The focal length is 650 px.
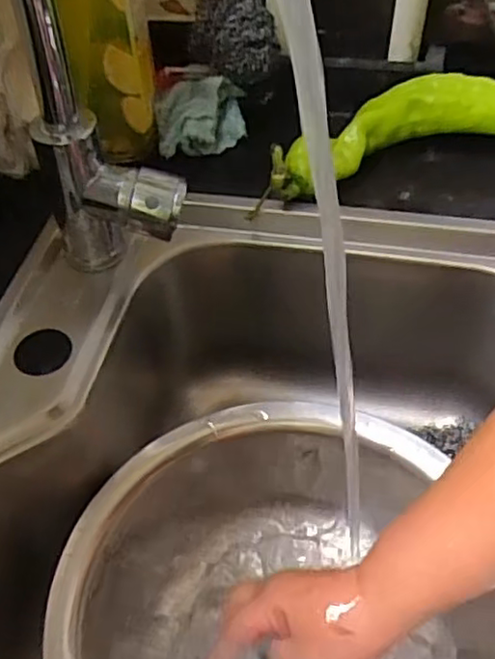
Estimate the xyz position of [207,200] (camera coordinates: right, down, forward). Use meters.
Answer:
(-0.032, -0.102, 0.526)

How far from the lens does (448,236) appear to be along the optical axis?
1.633 feet

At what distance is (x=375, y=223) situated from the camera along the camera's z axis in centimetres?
50.3

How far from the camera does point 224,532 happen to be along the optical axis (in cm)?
52.4

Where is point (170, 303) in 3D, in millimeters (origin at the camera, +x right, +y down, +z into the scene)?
(-66, -22, 555)

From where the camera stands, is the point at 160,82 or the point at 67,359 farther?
the point at 160,82

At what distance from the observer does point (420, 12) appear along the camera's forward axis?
22.45 inches

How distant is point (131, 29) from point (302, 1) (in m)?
0.295

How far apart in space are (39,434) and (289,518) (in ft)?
0.743

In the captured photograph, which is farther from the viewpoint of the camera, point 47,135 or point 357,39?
point 357,39

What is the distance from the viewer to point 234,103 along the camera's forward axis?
1.906 ft

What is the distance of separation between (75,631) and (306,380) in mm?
293

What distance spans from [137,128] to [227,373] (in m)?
0.224

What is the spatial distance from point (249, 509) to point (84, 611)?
0.561ft

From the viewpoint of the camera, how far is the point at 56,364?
0.439 m

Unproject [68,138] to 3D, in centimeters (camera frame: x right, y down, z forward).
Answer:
(-11.5, -12.2, 42.0)

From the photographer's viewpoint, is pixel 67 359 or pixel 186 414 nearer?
pixel 67 359

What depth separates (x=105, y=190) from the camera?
0.446 meters

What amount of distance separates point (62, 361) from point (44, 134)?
0.149m

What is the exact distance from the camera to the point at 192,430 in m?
0.488

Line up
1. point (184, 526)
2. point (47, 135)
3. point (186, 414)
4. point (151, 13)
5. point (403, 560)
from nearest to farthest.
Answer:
point (403, 560), point (47, 135), point (184, 526), point (186, 414), point (151, 13)

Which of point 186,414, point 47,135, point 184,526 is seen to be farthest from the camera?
point 186,414

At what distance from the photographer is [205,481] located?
52.7 cm
